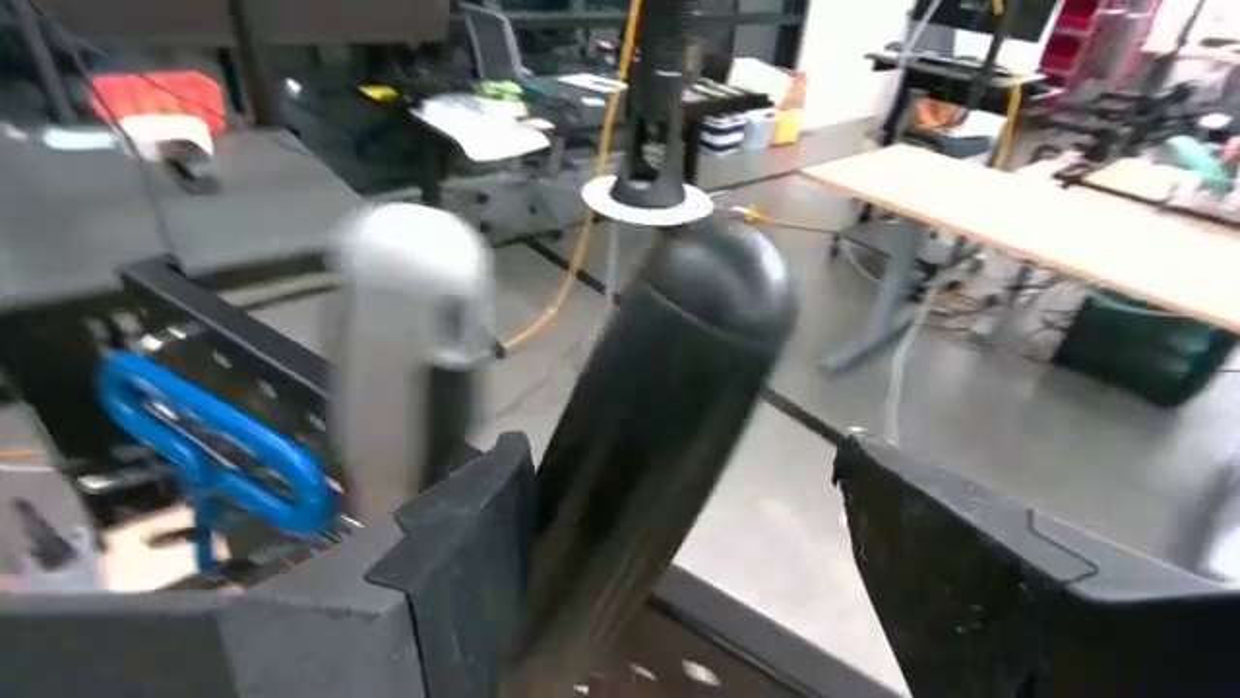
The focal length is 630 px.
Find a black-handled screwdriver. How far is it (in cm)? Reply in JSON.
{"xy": [659, 419], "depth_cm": 8.5}
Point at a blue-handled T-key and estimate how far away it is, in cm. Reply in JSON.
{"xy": [204, 437], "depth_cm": 18.3}
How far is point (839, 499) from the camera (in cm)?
182.5
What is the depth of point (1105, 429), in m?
2.203
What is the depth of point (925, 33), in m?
2.674
